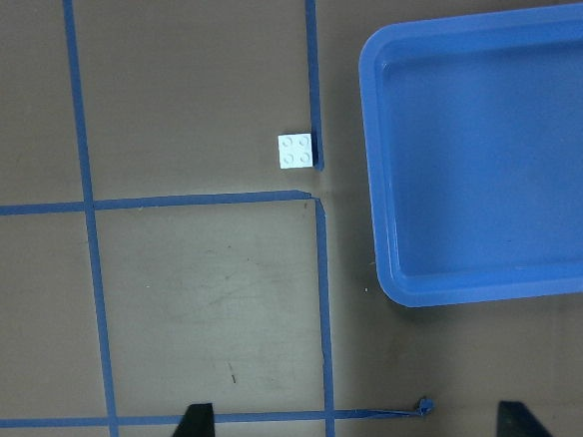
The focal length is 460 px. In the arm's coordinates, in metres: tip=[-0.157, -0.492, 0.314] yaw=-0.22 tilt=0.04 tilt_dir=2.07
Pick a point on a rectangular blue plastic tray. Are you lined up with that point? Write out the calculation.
Rectangular blue plastic tray: pixel (502, 115)
Spot straight below the gripper: (343, 269)
Offset right in the image ≈ 0.159 m
Offset up in the image ≈ 0.151 m
Image right, in the arm's axes = (cos(yaw), sin(yaw)) = (cos(-0.22), sin(-0.22)) = (0.976, -0.218)
Image up, in the arm's axes = (-sin(yaw), cos(yaw)) = (0.218, 0.976)
Move = offset right · image right + offset up · image up = 0.159 · (0.976, -0.218) + 0.151 · (0.218, 0.976) = (0.188, 0.113) m
New position = tip + move = (-0.157, -0.492) + (0.188, 0.113) = (0.031, -0.379) m
Distance to move = √(0.188² + 0.113²) = 0.219 m
Lined up (within 0.02 m)? 0.219 ≥ 0.02, so no
